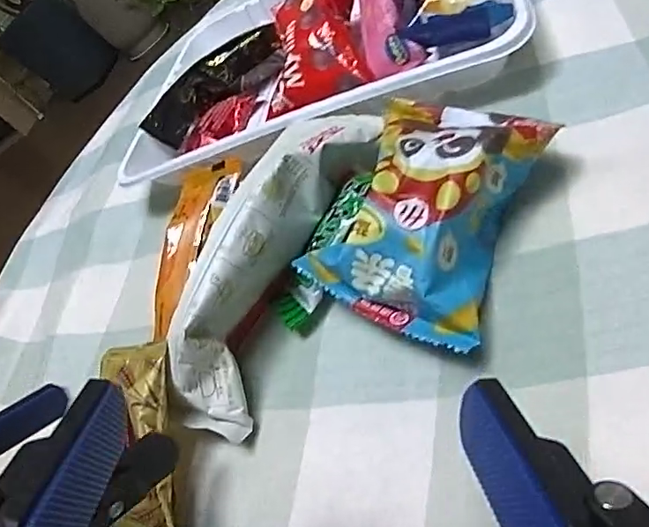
Between the spot at pixel (323, 484) and the spot at pixel (490, 25), which is nearer the lens? The spot at pixel (323, 484) is nearer.
What is the distance between the camera and the spot at pixel (227, 260)? I'd estimate 21.3 cm.
i need the depth for the spot at pixel (299, 328) The camera is 23.3 cm from the spot at pixel (299, 328).
Tell me the distance between the camera and the spot at pixel (75, 176). 48.3 cm from the camera.
How far away does the spot at pixel (567, 225) sit from the point where this was shot? Around 18.9 cm.
What's the z-distance of the spot at pixel (357, 487) from the camera? I'd estimate 17.8 cm.
